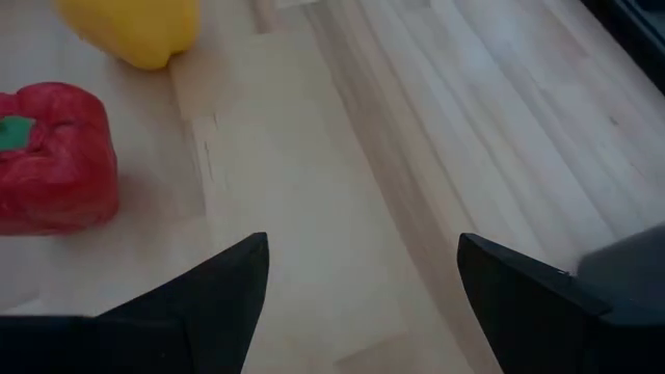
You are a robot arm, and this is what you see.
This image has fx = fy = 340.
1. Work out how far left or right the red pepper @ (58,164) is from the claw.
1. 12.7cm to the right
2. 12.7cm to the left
2
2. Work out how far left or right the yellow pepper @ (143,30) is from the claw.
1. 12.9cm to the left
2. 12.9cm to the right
1
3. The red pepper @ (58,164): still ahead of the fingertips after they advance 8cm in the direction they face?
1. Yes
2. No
2
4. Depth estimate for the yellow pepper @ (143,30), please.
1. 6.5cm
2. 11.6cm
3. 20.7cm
3
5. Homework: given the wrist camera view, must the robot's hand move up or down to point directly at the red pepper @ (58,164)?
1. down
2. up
2
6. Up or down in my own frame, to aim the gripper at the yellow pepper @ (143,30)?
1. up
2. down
1
